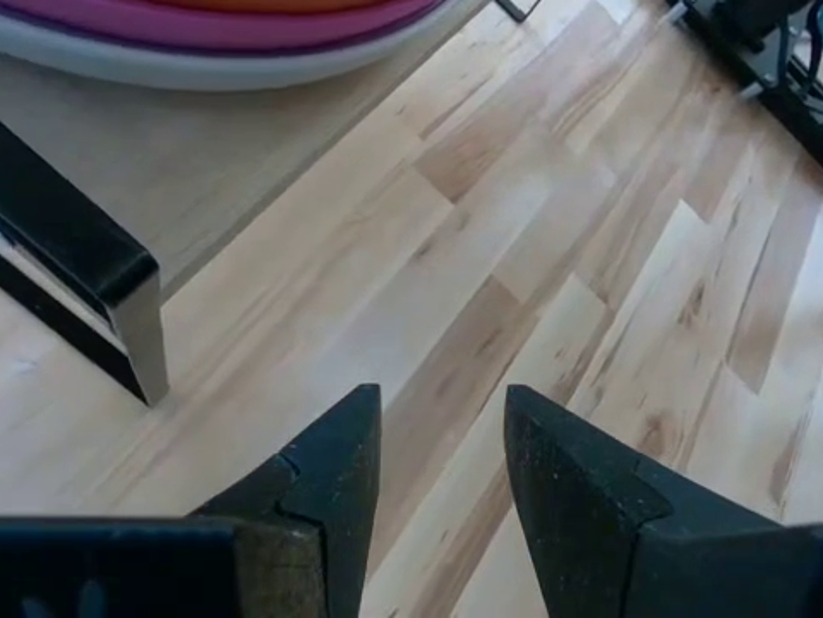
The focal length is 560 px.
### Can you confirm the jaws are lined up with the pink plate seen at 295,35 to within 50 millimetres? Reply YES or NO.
NO

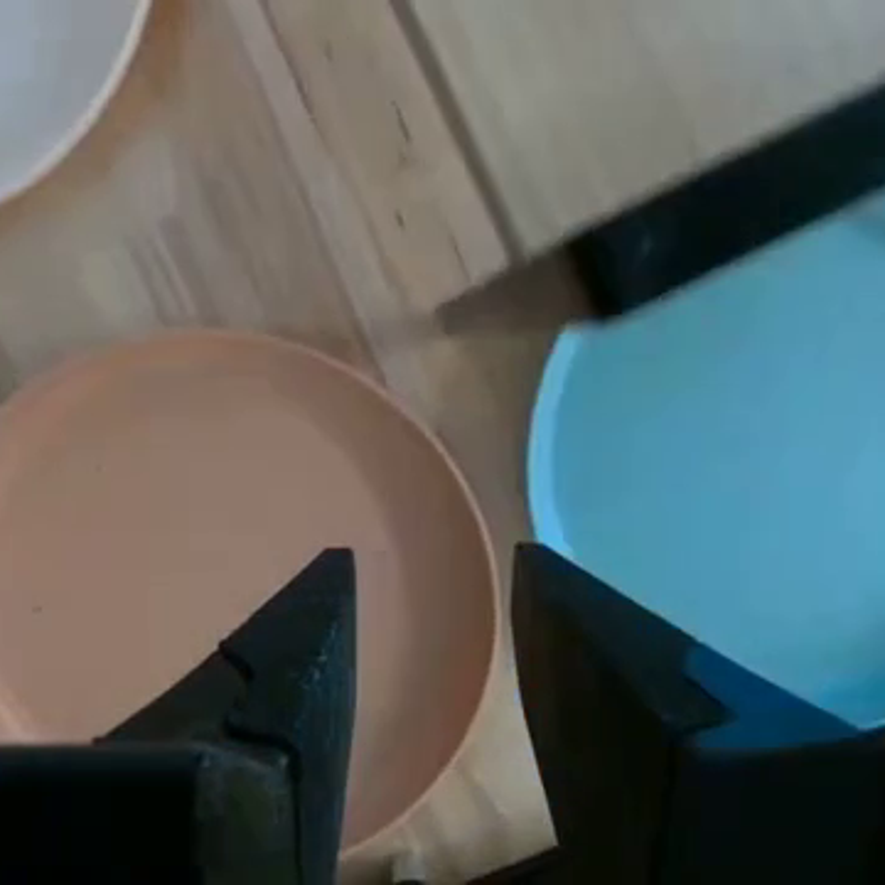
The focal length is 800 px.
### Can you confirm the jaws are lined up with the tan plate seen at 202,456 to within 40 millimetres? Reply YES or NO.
NO

